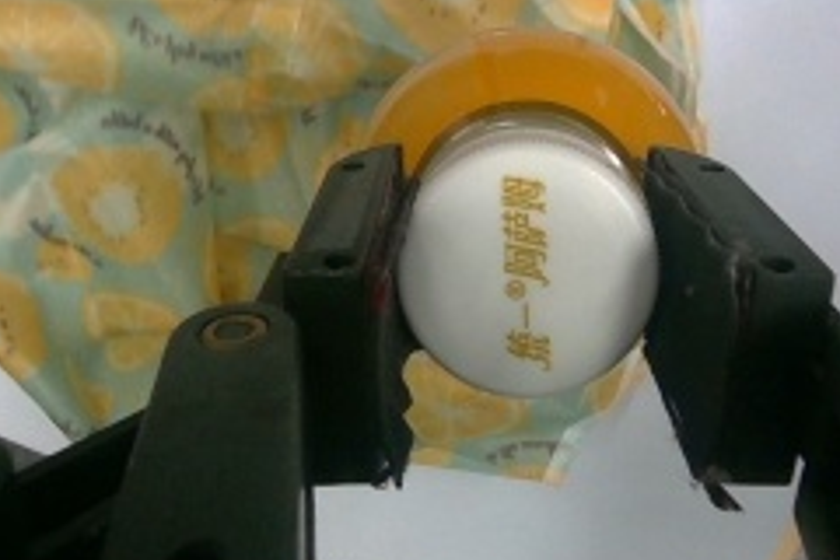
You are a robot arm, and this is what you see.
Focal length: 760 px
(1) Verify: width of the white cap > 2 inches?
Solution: No
